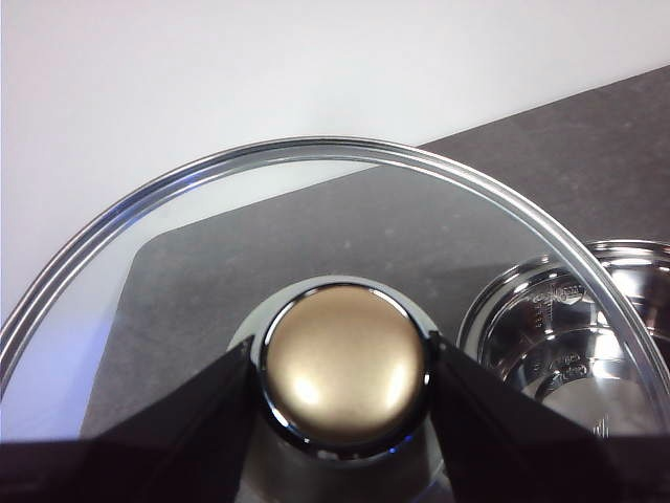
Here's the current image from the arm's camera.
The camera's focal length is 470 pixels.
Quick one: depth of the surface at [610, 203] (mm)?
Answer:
630 mm
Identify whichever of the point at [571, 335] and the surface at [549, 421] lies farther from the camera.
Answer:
the point at [571, 335]
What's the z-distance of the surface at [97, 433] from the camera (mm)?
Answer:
580 mm
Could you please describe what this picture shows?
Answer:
A dark gripper holds the gold-topped knob of a clear, metal-rimmed lid above a dark grey surface, with a shiny metal container on the right and a white area behind.
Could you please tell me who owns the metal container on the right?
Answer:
Sorry, the photo can't show that.
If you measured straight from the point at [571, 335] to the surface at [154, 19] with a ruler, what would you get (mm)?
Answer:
644 mm
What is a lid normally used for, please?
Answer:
It is normally used to cover a pot or pan.
